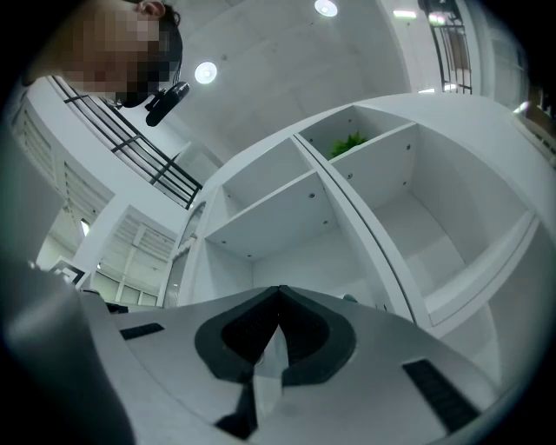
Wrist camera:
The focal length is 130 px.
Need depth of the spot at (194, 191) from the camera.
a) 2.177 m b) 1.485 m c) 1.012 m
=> a)
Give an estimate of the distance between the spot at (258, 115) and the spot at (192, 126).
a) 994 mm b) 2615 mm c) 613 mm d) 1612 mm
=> d)
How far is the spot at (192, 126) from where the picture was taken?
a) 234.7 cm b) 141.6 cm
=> a)
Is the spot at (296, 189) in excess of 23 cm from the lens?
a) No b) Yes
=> b)
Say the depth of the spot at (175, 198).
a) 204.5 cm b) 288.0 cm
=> a)
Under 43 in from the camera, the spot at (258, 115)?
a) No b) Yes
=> a)
